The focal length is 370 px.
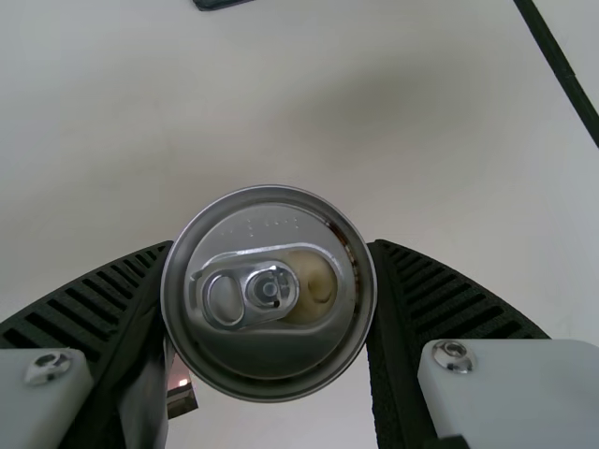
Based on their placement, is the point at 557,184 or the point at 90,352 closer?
the point at 90,352

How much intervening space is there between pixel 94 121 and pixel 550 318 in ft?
1.32

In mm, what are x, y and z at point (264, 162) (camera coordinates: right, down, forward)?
(-29, -46, 300)

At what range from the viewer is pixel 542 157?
1.040 feet

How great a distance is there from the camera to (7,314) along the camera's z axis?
26.2 cm

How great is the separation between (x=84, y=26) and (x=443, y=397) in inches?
15.23

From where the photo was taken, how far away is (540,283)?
0.29 m

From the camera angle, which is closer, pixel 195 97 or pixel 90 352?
pixel 90 352

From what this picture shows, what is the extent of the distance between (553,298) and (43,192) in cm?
41.3

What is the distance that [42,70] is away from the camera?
1.000ft

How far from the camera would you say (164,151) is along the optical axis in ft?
0.97

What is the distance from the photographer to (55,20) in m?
0.32

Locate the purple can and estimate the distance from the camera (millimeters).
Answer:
(269, 295), 102 millimeters

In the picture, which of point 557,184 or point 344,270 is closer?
point 344,270

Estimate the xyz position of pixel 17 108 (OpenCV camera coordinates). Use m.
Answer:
(-0.231, -0.091, 0.296)

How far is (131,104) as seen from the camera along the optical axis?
30.4 centimetres

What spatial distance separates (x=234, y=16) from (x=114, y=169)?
0.17m

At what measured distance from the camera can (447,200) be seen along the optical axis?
30.3 centimetres
